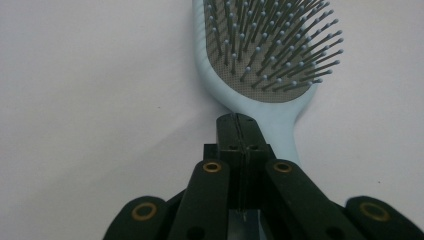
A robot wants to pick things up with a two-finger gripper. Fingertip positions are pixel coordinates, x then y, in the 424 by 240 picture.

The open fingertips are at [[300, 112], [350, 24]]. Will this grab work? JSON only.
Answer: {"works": true}

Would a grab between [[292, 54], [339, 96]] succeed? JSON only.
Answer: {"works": true}

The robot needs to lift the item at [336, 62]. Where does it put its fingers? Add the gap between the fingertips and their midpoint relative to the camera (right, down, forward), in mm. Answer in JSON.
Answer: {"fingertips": [[300, 46], [350, 79]], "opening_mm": 36, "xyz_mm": [70, -36, 134]}

